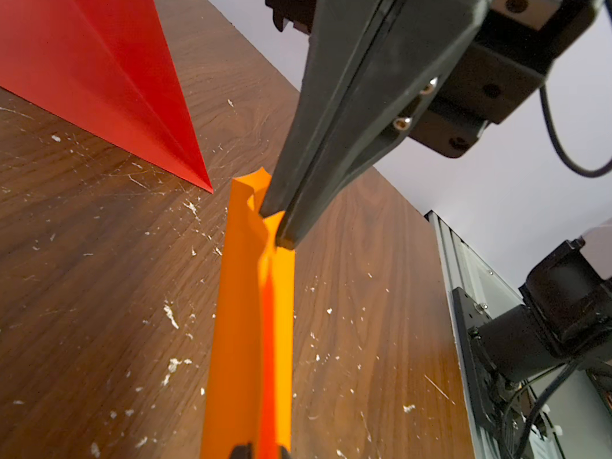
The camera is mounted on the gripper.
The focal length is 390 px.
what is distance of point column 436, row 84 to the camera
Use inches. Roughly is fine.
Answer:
Roughly 5 inches from the viewpoint.
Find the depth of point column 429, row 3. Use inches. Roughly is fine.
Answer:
Roughly 4 inches from the viewpoint.
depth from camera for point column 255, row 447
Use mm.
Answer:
About 85 millimetres.
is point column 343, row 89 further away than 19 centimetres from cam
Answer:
Nope.
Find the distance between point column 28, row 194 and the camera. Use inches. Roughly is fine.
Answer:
About 7 inches from the camera.
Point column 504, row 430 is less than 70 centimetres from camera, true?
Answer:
Yep.
